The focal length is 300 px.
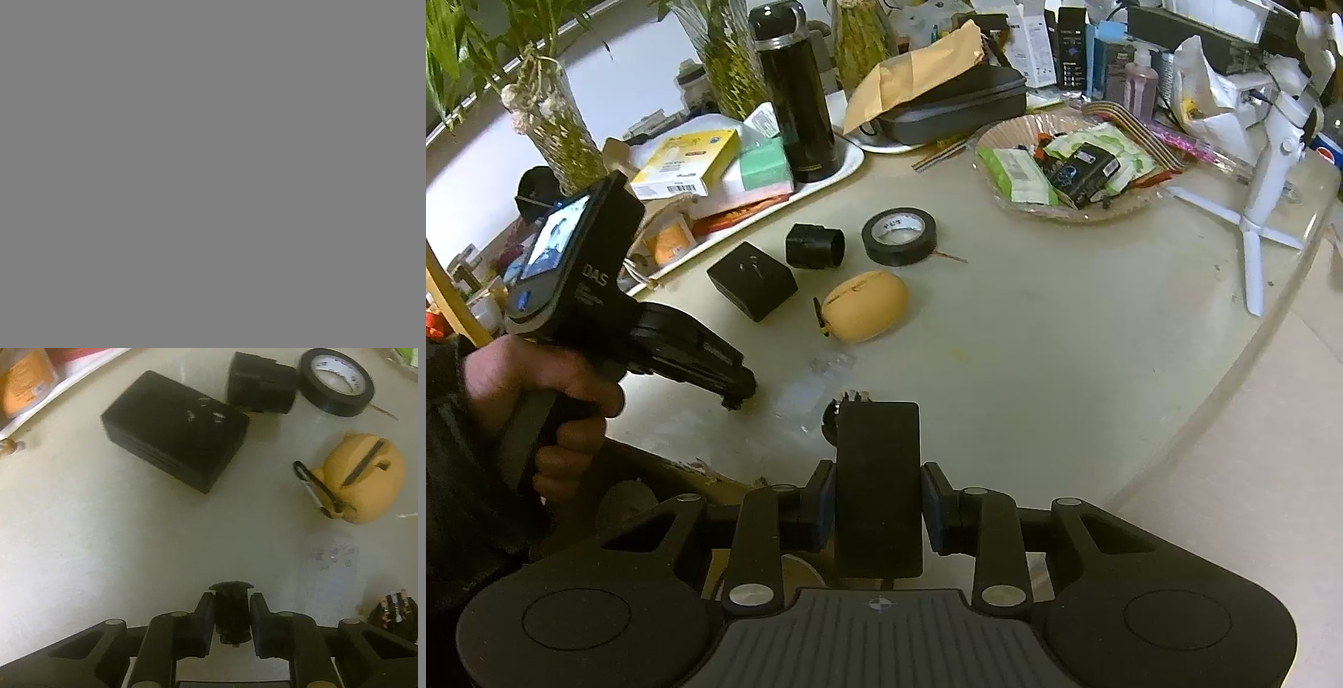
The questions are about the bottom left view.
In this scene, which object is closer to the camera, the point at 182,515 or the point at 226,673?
the point at 226,673

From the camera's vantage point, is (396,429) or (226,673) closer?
(226,673)

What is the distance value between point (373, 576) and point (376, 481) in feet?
0.23

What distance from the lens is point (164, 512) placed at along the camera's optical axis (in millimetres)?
187

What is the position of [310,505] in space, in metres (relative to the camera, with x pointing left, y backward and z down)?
(-0.068, -0.194, -0.009)

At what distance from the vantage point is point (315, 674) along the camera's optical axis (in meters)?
0.06

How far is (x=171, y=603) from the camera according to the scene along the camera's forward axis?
6.64 inches

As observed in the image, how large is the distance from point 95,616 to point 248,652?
0.09 metres

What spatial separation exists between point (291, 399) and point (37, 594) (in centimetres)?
21.5

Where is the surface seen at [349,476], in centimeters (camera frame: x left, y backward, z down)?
(-8.4, -16.3, -2.6)

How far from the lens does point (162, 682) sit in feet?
0.20

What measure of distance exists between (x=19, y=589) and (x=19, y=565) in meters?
0.02

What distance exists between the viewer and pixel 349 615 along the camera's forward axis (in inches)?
6.71

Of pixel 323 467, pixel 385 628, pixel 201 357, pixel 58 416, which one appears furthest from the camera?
pixel 201 357

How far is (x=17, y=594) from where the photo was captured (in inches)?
6.41

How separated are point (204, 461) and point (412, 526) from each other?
0.558 ft

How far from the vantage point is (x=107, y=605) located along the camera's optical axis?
0.544 feet

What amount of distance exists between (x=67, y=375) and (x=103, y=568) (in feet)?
0.55

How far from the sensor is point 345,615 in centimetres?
17.0

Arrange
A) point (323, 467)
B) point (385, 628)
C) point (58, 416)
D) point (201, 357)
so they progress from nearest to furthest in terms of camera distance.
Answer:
1. point (385, 628)
2. point (323, 467)
3. point (58, 416)
4. point (201, 357)

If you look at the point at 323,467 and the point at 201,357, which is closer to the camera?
the point at 323,467

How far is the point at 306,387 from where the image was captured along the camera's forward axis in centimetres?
22.0

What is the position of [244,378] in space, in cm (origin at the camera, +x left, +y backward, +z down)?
(-2.2, -18.1, -9.3)
